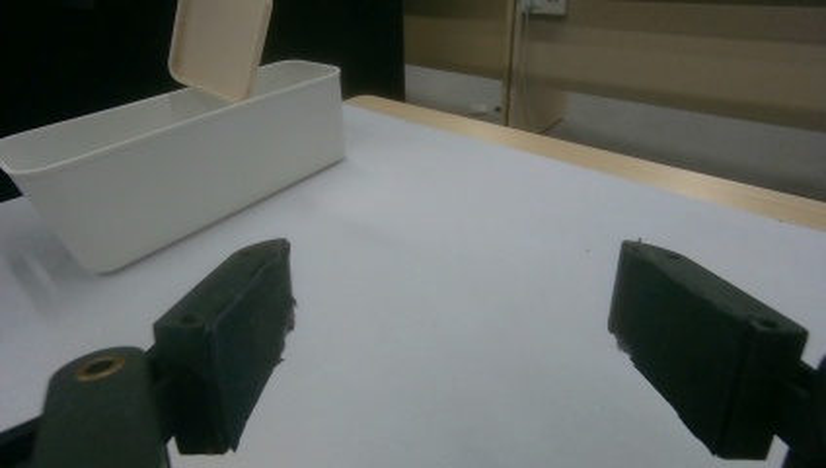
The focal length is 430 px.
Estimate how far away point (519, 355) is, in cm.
24.1
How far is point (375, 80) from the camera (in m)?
1.276
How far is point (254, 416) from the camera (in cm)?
21.9
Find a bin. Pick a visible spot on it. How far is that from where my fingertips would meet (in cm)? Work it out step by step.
Where the fingertips would meet: at (445, 258), depth ≈ 11.2 cm
Bin: at (166, 166), depth ≈ 31.9 cm
Ahead = object depth - fingertip depth = 31.9 - 11.2 = 20.7 cm
Right of the fingertips ≈ -19.5 cm
Down from the fingertips ≈ -5.7 cm
Distance = sqrt(ahead^2 + right^2 + down^2) = sqrt(20.7^2 + (-19.5)^2 + (-5.7)^2) = 29.0 cm
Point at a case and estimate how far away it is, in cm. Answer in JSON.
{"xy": [219, 45], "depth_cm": 37.0}
